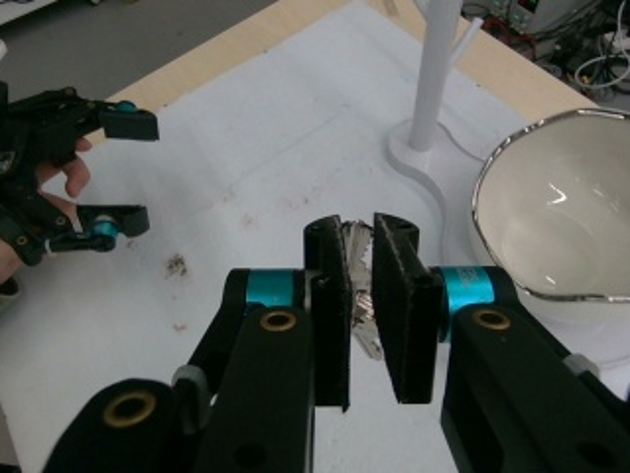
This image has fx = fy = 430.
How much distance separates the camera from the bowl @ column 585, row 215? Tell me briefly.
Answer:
12.5in, roughly.
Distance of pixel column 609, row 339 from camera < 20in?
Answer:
Yes
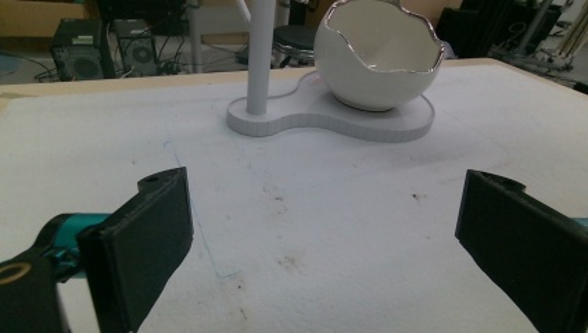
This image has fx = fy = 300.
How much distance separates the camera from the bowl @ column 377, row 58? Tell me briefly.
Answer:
15.0in, roughly.
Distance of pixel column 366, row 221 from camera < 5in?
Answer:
No
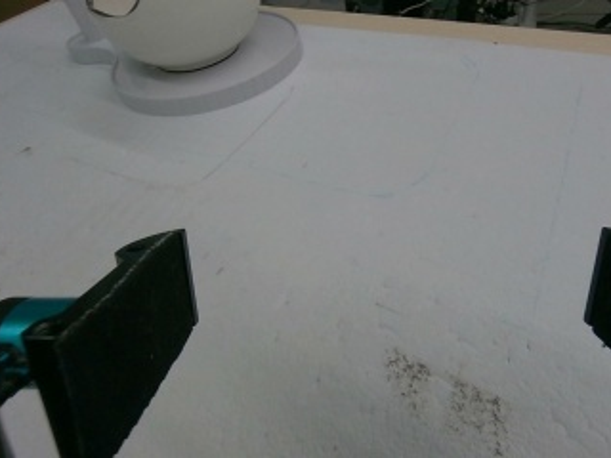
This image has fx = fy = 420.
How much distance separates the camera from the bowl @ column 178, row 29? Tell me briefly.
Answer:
12.0in, roughly.
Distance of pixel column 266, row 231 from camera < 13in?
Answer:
Yes
